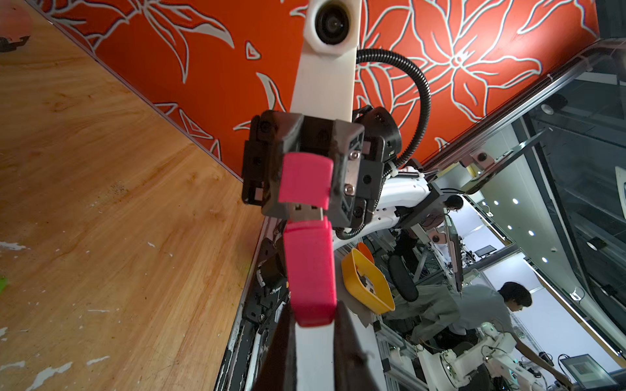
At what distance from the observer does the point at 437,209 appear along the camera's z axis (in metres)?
0.442

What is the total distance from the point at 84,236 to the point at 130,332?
13.7 cm

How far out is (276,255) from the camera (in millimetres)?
489

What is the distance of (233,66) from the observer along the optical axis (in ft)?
1.864

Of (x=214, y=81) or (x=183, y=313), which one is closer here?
(x=183, y=313)

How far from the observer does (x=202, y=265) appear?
0.404 metres

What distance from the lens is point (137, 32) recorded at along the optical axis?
530mm

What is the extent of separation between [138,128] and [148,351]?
402mm

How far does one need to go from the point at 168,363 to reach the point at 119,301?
0.328 ft

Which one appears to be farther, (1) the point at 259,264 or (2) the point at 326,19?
(1) the point at 259,264

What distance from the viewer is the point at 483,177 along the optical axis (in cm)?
55.8

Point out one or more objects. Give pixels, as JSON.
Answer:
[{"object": "silver metal plug", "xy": [306, 213]}, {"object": "matching pink plastic cover", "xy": [305, 181]}]

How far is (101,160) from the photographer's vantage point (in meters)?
0.371

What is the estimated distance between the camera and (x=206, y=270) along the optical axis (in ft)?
1.327

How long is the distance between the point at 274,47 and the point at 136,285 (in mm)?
540

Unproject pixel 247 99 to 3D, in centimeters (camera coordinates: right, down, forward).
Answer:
(-19.2, -23.3, 61.0)

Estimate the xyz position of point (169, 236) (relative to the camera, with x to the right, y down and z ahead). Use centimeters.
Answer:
(-26.1, 7.8, 38.7)
